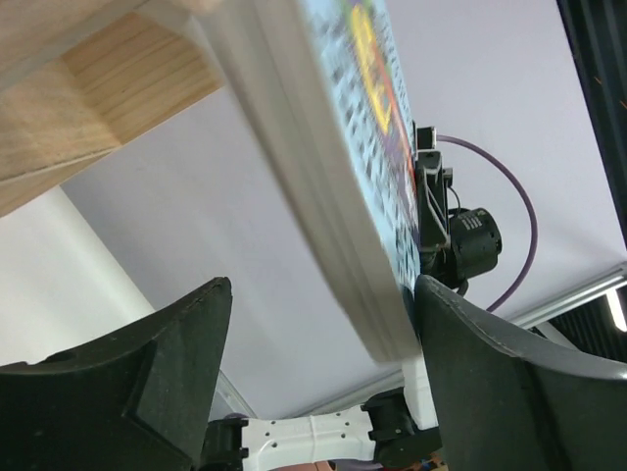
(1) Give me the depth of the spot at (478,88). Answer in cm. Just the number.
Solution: 69.3
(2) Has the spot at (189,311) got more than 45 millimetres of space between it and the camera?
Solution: yes
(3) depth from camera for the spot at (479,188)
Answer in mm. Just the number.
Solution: 750
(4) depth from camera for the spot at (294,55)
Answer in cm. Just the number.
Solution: 9.4
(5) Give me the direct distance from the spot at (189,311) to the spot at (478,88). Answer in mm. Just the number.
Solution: 732
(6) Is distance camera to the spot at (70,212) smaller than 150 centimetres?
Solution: yes
